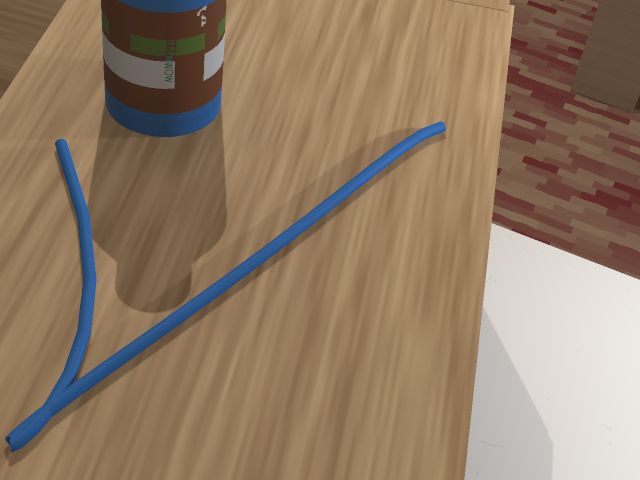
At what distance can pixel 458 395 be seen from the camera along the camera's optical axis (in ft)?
1.52

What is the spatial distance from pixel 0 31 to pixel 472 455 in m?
0.45

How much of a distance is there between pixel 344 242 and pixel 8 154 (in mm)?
172

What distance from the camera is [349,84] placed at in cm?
61.2

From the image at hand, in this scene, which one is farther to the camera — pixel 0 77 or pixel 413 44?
pixel 0 77

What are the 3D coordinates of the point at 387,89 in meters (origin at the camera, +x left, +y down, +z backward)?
(-0.038, -0.084, -0.613)

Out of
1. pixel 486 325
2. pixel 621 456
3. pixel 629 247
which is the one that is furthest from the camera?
pixel 629 247

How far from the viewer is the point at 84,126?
0.56 m

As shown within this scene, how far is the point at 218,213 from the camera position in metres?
0.53

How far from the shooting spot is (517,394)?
2.440ft

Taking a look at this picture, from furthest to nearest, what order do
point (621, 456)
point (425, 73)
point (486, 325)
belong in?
point (486, 325) > point (621, 456) > point (425, 73)

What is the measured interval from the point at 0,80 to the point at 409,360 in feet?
1.57

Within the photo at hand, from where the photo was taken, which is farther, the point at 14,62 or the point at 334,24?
the point at 14,62

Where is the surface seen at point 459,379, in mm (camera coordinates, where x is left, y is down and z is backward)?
(-60, 60, -471)

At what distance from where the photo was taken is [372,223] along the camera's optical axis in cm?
53.4

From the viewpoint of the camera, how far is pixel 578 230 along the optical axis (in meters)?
1.81

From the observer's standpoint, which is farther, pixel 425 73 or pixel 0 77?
pixel 0 77

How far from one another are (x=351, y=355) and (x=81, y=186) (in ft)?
0.53

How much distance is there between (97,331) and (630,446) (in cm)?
40.5

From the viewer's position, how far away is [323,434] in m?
0.44

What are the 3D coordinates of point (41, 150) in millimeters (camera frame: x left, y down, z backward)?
(139, -45, -546)

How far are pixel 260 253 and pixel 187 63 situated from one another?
10.5cm

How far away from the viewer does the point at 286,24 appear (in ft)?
2.12
